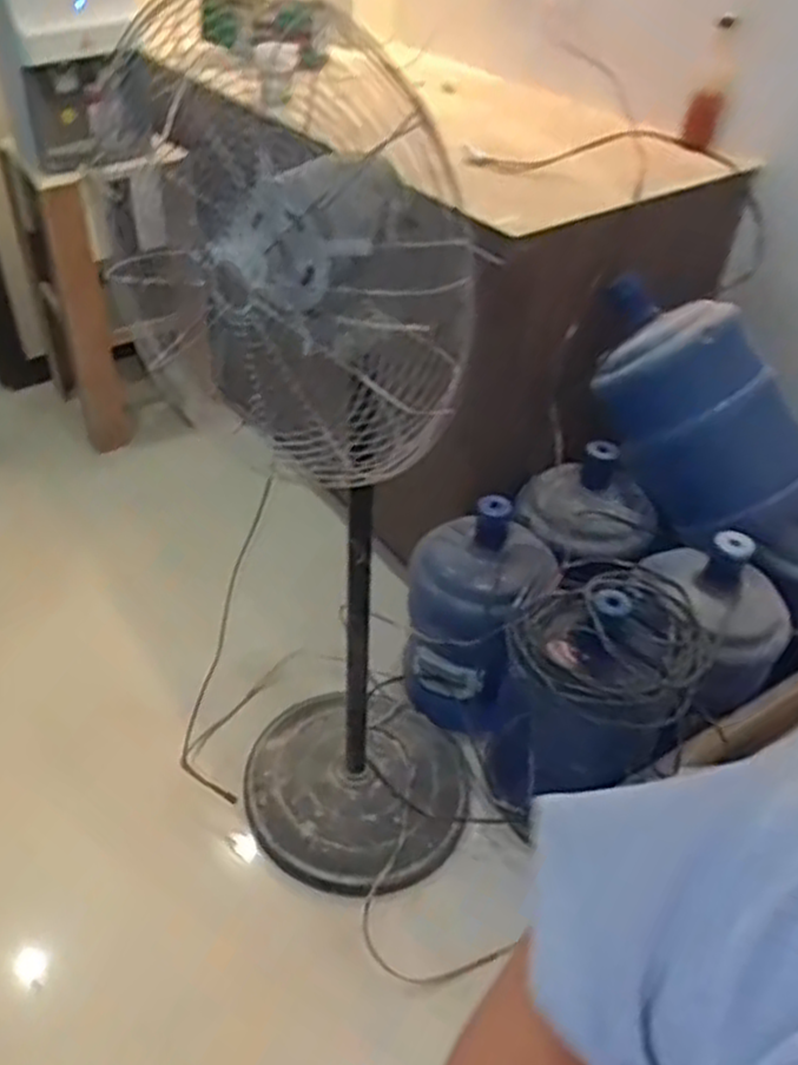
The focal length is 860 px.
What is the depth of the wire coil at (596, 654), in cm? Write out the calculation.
Edge pixels: (508, 645), (707, 645)
Real span ≈ 31.1 cm
Apparent span = 707 - 508 = 199 px
Depth = focal length * real span / apparent span = 860 * 31.1 / 199 = 134.4 cm
